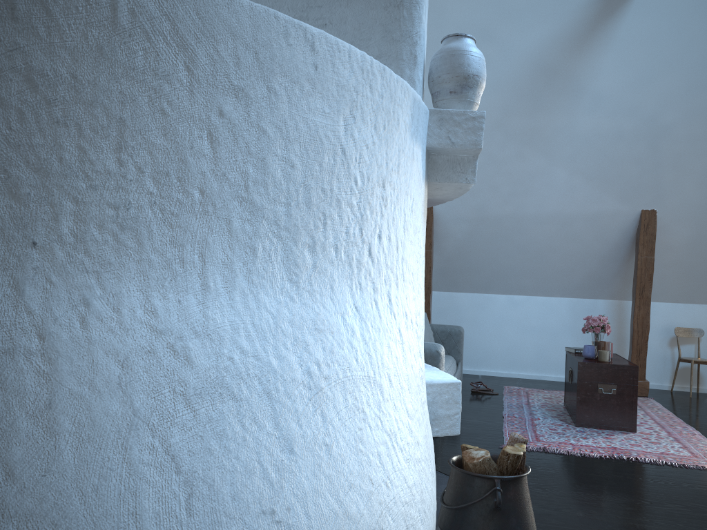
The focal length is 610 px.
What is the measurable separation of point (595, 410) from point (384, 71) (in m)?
3.77

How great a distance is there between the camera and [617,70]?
531 cm

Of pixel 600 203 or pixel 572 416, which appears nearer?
pixel 572 416

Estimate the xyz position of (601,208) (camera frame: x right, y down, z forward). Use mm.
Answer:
(2494, -574, 6170)

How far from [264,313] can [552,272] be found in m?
6.02

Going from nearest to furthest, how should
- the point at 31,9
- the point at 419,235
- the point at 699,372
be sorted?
the point at 31,9, the point at 419,235, the point at 699,372

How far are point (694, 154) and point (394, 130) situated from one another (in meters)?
5.00

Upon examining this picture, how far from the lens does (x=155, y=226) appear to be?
1.17 meters

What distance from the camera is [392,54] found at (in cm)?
204

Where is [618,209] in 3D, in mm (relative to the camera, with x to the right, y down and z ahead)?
(2655, -557, 6138)

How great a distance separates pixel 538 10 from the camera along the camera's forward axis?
16.9 feet

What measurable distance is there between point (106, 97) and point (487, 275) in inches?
245

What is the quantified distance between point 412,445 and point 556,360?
5.86m

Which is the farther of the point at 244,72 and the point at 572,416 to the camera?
the point at 572,416

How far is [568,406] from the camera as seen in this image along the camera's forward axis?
5135 millimetres

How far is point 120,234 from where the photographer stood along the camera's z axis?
114 centimetres

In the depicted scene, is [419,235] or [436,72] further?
[436,72]

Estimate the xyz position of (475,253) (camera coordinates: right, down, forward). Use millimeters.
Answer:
(1364, -127, 6852)

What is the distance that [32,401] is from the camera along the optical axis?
0.96 meters

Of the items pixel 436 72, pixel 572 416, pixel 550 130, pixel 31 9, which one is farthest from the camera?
pixel 550 130

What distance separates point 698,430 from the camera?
15.3 ft

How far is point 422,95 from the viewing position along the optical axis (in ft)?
6.80

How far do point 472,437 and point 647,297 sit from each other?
10.1 ft
